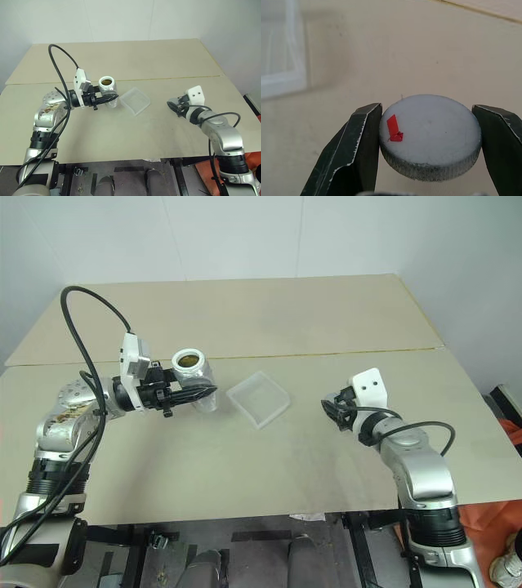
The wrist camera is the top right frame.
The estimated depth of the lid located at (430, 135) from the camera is 3.3 inches.
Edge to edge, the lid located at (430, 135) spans 1.6 inches.
